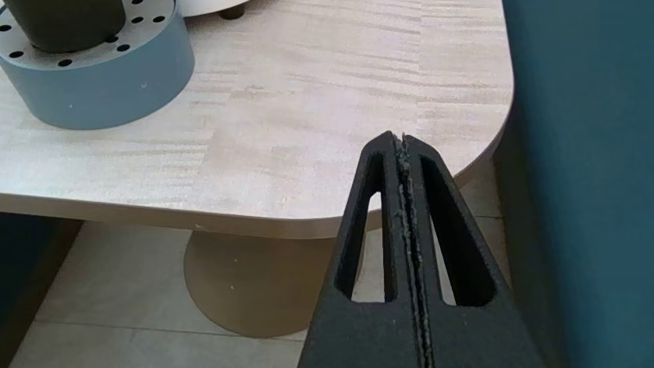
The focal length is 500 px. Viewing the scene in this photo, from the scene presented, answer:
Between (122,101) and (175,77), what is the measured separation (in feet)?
0.135

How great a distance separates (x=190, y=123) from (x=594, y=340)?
49.4 cm

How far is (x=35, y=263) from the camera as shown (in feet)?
3.347

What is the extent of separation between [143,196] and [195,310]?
0.815 metres

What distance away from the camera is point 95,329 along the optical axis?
1048 mm

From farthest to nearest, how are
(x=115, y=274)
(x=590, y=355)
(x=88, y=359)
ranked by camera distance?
(x=115, y=274) > (x=88, y=359) > (x=590, y=355)

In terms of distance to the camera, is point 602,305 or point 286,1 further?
point 602,305

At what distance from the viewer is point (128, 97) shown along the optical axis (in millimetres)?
334

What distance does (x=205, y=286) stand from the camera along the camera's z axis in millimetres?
1067

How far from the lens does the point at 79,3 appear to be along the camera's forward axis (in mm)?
302

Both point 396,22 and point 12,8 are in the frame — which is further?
point 396,22

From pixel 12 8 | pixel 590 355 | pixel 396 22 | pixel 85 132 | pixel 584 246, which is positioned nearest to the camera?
pixel 12 8

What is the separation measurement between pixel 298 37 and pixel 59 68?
17.3cm

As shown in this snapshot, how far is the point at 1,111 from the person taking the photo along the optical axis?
0.359m

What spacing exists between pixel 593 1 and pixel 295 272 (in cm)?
80.7

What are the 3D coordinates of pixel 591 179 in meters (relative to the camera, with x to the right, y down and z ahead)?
(0.366, -0.006, 0.681)

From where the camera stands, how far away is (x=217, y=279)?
106.2 cm

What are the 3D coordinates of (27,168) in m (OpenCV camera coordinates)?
(-0.186, -0.010, 0.323)

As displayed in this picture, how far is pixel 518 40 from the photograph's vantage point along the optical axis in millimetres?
899

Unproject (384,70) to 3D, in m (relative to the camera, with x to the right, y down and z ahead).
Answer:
(0.043, -0.084, 0.373)

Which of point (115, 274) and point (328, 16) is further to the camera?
point (115, 274)

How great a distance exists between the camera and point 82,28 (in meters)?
0.312

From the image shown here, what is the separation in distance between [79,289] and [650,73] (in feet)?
3.874
